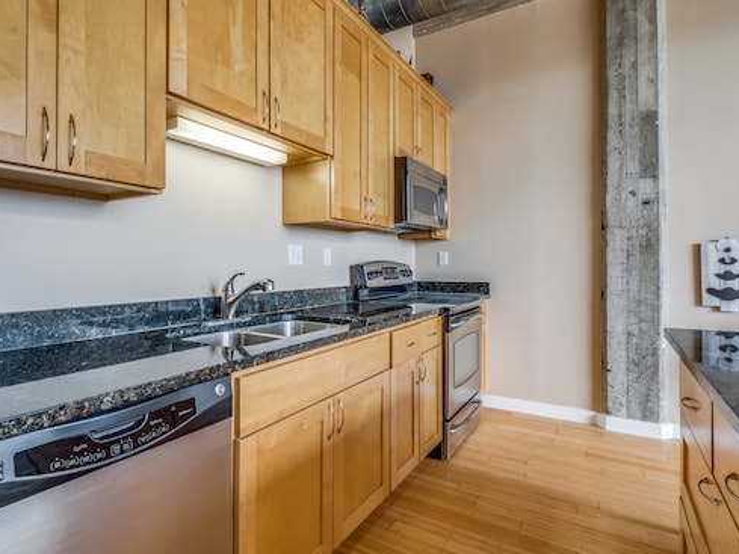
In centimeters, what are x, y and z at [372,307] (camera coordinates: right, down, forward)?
(1, 17, 249)

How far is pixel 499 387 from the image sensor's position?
348 centimetres

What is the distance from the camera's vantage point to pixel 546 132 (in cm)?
329

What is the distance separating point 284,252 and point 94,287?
40.5 inches

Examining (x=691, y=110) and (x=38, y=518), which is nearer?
(x=38, y=518)

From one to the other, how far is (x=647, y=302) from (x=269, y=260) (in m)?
2.45

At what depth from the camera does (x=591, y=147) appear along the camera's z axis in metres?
3.17

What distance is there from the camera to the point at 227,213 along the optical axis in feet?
6.26

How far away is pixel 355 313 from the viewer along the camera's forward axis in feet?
7.05

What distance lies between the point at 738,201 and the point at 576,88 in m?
1.24

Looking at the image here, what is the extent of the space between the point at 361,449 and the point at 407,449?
1.57 ft

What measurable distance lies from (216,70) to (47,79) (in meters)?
0.56

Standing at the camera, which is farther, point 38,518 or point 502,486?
point 502,486

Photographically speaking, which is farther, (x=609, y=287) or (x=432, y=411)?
(x=609, y=287)

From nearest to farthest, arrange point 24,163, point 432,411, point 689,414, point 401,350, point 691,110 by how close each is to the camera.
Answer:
point 24,163 → point 689,414 → point 401,350 → point 432,411 → point 691,110

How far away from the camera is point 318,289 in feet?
8.26

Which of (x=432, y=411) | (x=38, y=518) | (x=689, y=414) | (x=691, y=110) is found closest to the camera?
(x=38, y=518)

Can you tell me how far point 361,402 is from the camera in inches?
67.6

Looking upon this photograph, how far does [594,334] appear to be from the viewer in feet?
10.5

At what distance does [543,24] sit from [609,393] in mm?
2681

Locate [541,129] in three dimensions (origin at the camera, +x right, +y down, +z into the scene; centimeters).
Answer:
(126, -110, 330)

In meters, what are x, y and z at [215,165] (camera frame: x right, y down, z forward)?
(-0.69, -0.49, 1.84)

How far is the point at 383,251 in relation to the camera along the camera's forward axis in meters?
3.28
